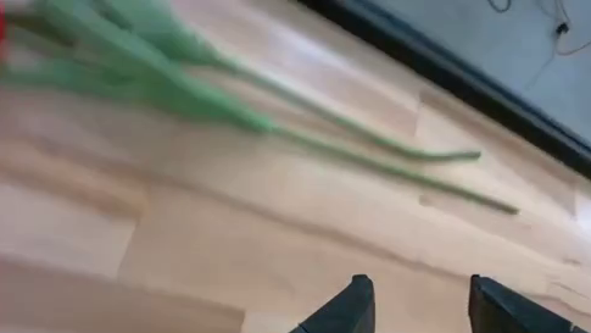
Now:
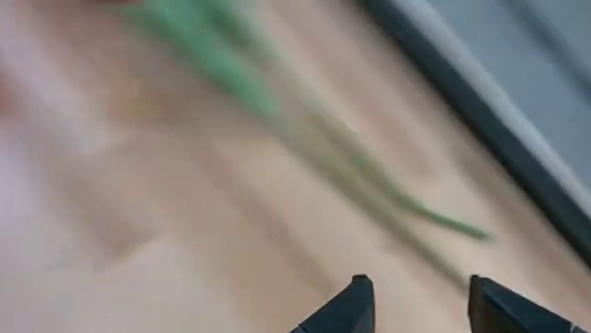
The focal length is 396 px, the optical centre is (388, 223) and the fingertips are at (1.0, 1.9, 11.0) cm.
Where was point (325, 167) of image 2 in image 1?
[336, 154]
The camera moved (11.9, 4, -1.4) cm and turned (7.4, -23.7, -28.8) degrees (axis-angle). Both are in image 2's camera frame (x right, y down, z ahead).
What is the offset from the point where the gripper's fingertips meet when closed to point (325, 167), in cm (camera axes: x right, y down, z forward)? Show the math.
Match in image 1: (336, 154)
Lens distortion: small
Without the rotation = (336, 154) rotated by (-7.4, 23.7, 28.8) degrees = (525, 227)
Parallax in x = 525 − 325 = 200 px
Pixels from centre = 525 − 388 = 137 px
Depth = (focal length × move right − pixels from centre × move ahead) / parallax = (396 × 11.9 − 137 × (-1.4)) / 200 = (4712.4 − (-191.8)) / 200 = 4904.2 / 200 = 24.5 cm
Right of the camera = (x − centre x) × depth / focal length = (325 − 388) × 24.5 / 396 = -3.9 cm
Down from the camera = (y − centre y) × depth / focal length = (167 − 223) × 24.5 / 396 = -3.5 cm
From the fingertips = (right, down, depth) − fingertips = (-3.9, -3.5, 24.5) − (1.0, 1.9, 11.0) = (-4.9, -5.4, 13.5) cm
Between the fingers? no
